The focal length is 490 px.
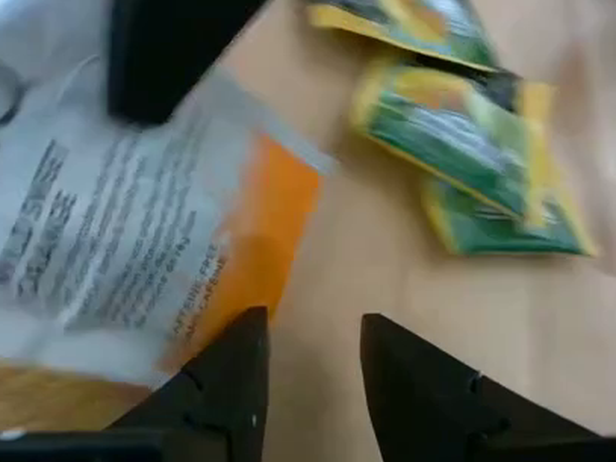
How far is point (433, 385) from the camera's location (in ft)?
0.240

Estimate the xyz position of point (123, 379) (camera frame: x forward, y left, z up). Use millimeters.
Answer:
(86, 33, -27)

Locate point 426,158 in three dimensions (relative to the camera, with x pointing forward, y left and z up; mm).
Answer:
(141, -33, 20)

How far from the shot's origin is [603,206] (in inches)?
7.33

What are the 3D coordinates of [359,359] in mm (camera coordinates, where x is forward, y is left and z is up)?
(115, -12, -30)

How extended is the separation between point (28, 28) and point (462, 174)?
0.372 feet

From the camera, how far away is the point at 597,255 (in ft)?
0.565

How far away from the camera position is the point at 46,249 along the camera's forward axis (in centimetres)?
7.6

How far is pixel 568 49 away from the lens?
225mm

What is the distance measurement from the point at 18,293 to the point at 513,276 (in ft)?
0.429

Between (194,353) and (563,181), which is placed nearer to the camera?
(194,353)

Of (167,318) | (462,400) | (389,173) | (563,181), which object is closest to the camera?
(462,400)

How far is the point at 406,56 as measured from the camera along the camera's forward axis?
6.39 inches

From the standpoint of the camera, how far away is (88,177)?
0.262 feet

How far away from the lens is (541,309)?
5.85 inches

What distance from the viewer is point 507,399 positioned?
0.070 meters

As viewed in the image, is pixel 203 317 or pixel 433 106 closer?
pixel 203 317

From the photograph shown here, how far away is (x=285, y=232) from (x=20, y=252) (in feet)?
0.176

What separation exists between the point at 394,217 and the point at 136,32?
85 mm

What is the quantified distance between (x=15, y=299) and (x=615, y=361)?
0.538 feet

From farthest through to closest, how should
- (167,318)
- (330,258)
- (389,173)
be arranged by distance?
(389,173)
(330,258)
(167,318)

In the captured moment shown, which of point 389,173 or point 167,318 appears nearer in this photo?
point 167,318

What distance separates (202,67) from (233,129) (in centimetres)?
1.8
